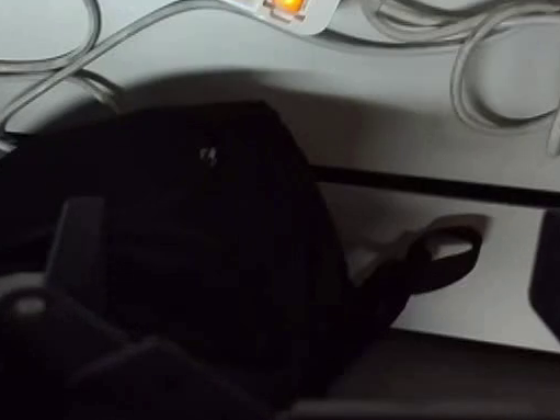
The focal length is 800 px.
> Give me the range from the camera to the surface at (339, 50).
(A) 2941 millimetres
(B) 1380 millimetres
(C) 6268 millimetres
(D) 648 millimetres
D
> What's the depth of the surface at (255, 201) in this frame?
(A) 1120 millimetres
(B) 603 millimetres
B
> What depth would a depth sensor at the camera report for the surface at (157, 208)?
(A) 138 millimetres
(B) 571 millimetres
(C) 68 millimetres
(D) 281 millimetres
B
> How far back from the lens is the surface at (157, 200)?
(A) 575 millimetres
(B) 115 millimetres
(C) 196 millimetres
(D) 336 millimetres
A
> Would you say the surface at (377, 84) sits under 1200 millimetres away from the camera?
(A) No
(B) Yes
B
> In this picture, how far from the camera is the surface at (388, 333)?
(A) 1792 millimetres
(B) 1199 millimetres
(C) 2677 millimetres
(D) 802 millimetres
D
> The surface at (434, 136) is how far from the camera?
(A) 1065 millimetres
(B) 1662 millimetres
(C) 682 millimetres
C
